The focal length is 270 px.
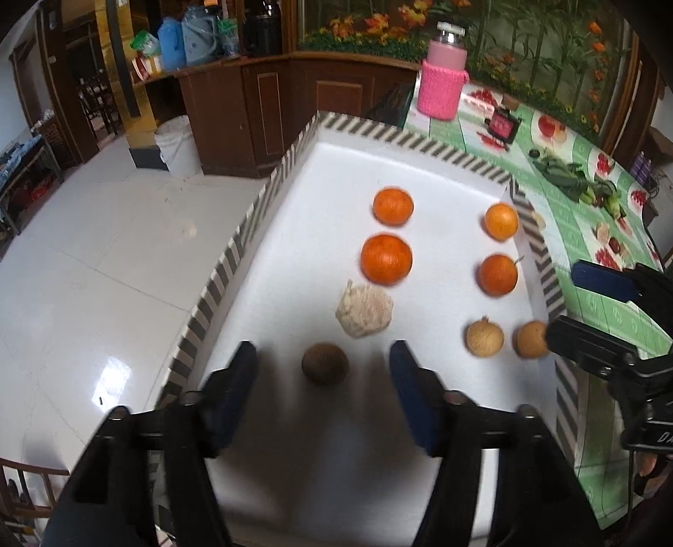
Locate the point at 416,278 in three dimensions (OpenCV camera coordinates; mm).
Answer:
(55, 4, 176)

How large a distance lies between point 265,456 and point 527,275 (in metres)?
0.236

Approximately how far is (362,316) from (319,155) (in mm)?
178

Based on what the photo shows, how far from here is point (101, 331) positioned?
2.776 ft

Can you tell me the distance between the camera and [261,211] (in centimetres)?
15.5

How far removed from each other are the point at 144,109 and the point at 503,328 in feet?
6.866

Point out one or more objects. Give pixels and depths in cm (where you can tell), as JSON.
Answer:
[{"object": "green fruit-print tablecloth", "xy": [602, 305]}, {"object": "white tray", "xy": [335, 175], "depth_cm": 22.8}, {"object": "pink knitted bottle", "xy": [443, 72], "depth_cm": 31.6}, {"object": "pale lumpy fruit", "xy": [364, 311], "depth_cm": 13.9}, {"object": "small dark box", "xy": [503, 125], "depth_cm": 35.9}, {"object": "dark brown round fruit", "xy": [324, 363], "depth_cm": 12.0}]

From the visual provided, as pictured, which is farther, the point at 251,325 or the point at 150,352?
the point at 150,352

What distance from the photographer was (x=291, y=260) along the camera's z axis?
16.9 centimetres

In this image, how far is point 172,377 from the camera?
0.290 ft

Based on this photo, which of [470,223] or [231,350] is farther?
[470,223]

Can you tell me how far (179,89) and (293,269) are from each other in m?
1.969

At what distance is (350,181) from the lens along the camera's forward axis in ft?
0.742

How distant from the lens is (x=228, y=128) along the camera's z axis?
120.0 cm

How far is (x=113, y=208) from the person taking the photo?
4.354ft

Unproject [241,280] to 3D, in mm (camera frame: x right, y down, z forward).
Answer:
(-56, 4, 150)

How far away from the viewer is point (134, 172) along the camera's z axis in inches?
62.28

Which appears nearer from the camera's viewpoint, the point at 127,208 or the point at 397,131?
the point at 397,131
